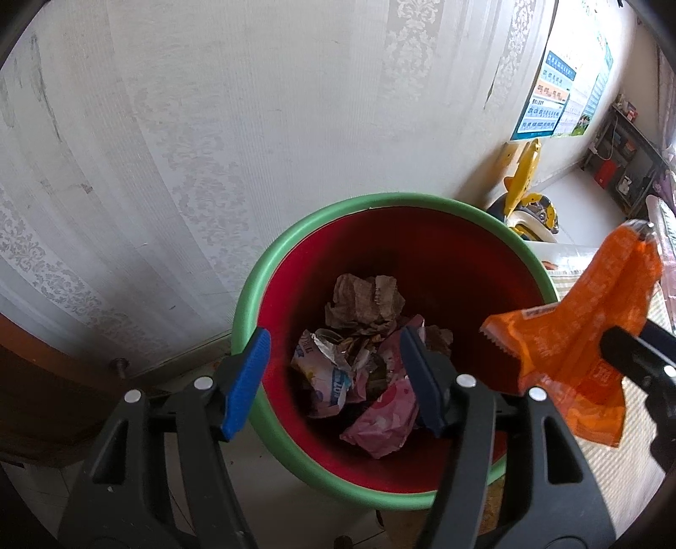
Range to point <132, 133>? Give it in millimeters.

155 mm

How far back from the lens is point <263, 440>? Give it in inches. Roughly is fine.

4 in

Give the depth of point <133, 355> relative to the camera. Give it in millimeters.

388 mm

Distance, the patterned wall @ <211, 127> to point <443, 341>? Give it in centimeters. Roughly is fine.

34 cm

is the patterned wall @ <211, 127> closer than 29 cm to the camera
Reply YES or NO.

YES

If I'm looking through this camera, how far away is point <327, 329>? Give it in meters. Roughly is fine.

0.29 m

